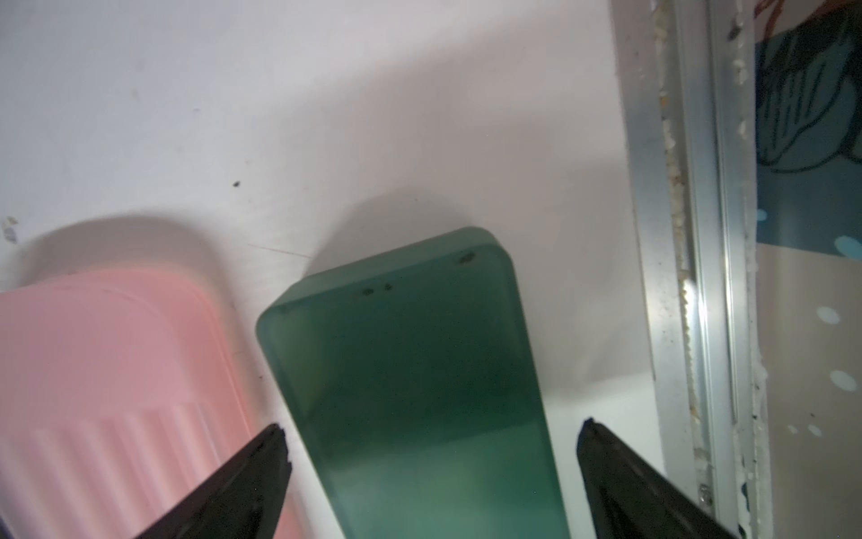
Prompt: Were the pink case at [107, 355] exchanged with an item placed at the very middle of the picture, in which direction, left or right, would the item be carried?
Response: left

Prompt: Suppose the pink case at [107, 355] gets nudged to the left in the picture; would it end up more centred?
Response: no

